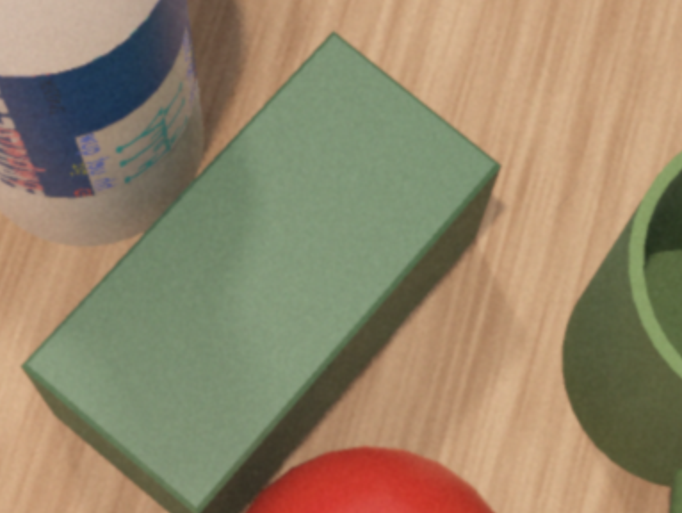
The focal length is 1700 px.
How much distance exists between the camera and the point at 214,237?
383 mm

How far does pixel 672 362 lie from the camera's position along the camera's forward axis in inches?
13.61

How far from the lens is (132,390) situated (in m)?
0.373

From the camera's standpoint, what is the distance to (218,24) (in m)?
0.463

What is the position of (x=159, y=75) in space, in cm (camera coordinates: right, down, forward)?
(-3.9, -3.9, 36.7)

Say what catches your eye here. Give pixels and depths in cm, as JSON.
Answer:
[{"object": "block", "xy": [266, 287], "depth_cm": 38.1}]

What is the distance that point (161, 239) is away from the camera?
0.383 meters

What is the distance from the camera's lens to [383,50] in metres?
0.462

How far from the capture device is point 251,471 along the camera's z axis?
1.285 ft

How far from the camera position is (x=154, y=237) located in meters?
0.383
